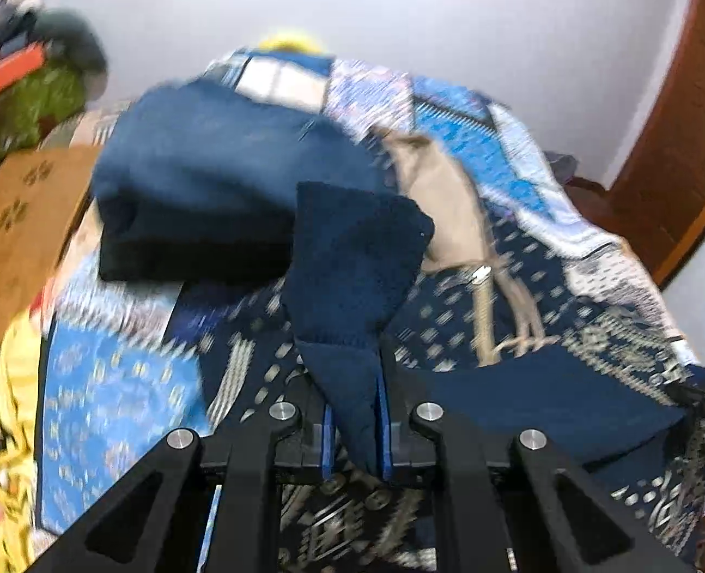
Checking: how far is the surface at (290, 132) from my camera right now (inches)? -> Around 11.4 in
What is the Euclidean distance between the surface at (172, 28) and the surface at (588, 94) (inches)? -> Around 80.6 in
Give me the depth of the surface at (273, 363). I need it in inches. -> Around 9.3 in
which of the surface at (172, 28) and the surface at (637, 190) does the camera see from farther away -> The surface at (637, 190)
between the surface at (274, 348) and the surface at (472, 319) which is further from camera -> The surface at (472, 319)
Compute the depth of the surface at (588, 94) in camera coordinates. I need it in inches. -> Around 49.0 in
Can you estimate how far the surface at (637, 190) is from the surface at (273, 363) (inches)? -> Around 86.9 in
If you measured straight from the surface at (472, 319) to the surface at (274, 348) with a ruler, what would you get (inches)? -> Around 6.6 in
